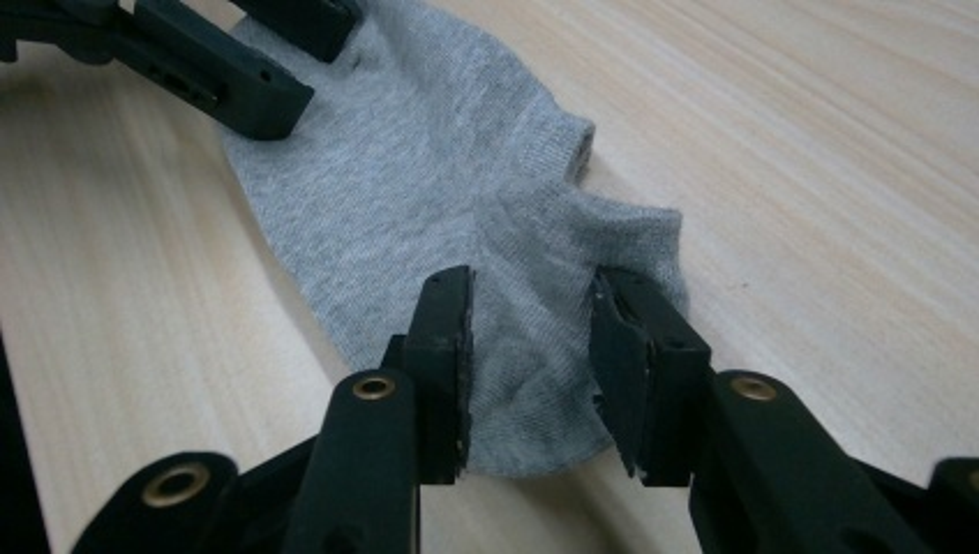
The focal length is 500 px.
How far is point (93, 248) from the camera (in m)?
0.15
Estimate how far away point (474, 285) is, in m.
0.10
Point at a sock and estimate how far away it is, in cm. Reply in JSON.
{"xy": [428, 148], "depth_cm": 12.8}
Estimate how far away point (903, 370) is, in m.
0.11
